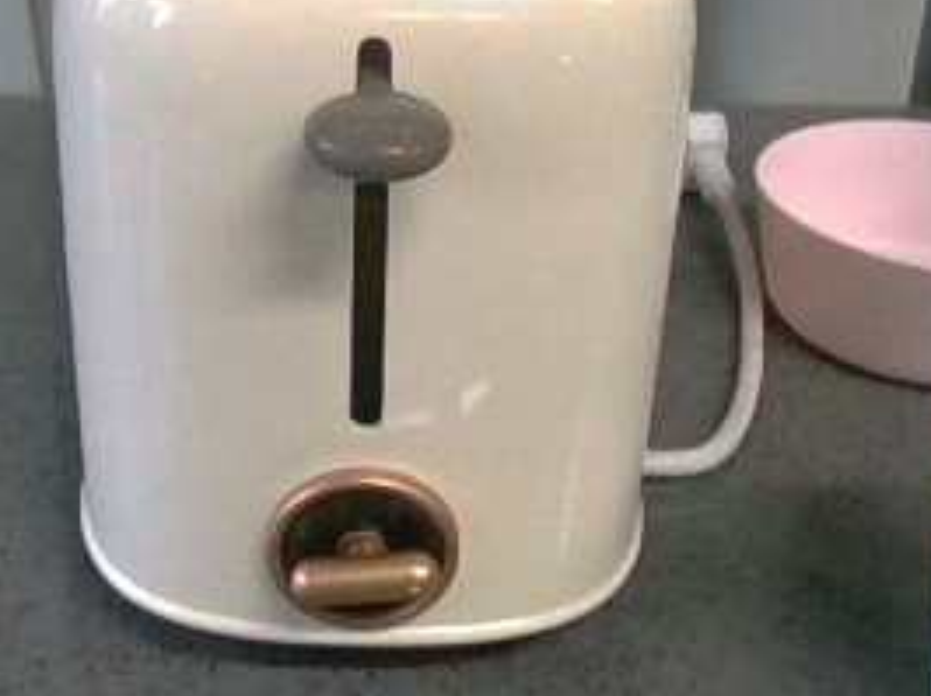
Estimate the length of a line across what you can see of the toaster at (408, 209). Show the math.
Real span ~ 12.1 cm
Edge pixels: (64, 209), (677, 209)
Span in pixels = 677 - 64 = 613 px
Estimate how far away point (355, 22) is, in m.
0.245
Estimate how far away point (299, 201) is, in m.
0.256
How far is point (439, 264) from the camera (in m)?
0.261
